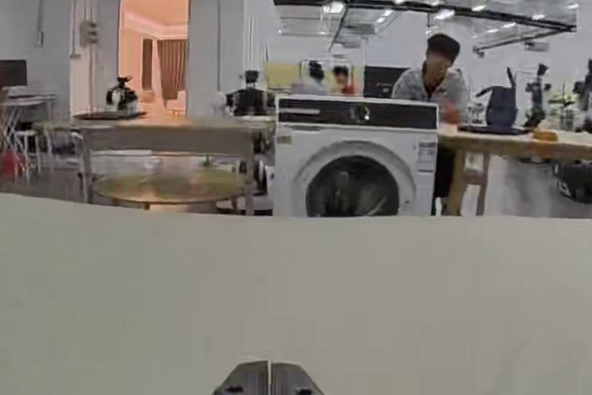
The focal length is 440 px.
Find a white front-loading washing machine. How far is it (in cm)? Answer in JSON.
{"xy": [342, 154], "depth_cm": 153.8}
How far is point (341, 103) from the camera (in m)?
1.510
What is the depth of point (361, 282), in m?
0.695
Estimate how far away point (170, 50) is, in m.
6.488
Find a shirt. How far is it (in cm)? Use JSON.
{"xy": [451, 92], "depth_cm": 243.7}
